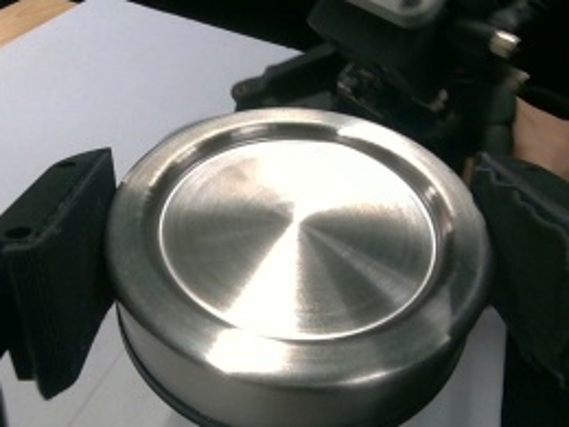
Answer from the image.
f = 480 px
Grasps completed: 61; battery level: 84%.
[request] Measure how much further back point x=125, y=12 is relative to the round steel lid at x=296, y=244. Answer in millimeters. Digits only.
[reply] 455
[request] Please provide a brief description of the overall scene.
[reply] A round, brushed metal object with a shiny, recessed circular top is positioned between two dark gripper jaws. Beneath and behind it is a pale, flat surface, and dark mechanical equipment is visible in the background towards the upper right.
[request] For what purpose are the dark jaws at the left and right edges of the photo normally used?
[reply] Gripping and holding objects
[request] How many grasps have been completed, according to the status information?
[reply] 61 grasps
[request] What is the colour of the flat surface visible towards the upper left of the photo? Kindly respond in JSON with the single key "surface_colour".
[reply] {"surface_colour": "white"}
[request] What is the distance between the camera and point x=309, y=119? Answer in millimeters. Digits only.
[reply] 119
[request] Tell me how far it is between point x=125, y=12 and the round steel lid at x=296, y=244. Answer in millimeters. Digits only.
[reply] 548
